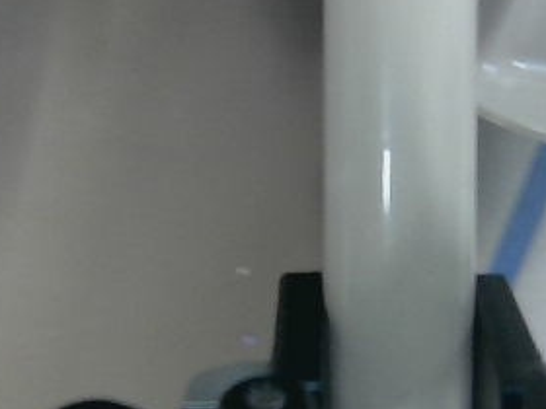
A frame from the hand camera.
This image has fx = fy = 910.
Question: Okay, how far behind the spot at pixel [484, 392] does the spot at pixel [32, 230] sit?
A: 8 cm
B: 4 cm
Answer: A

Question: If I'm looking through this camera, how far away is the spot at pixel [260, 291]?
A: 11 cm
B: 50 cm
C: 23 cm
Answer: C

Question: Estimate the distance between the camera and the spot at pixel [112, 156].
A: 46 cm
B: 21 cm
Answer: B

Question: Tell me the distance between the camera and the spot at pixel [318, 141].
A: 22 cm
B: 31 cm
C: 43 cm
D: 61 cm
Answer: A

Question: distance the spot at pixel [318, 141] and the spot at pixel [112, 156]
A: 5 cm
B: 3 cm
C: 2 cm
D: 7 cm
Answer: A

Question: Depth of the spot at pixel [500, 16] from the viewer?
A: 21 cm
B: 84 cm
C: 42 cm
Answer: A

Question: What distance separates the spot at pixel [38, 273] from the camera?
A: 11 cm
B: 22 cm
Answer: B

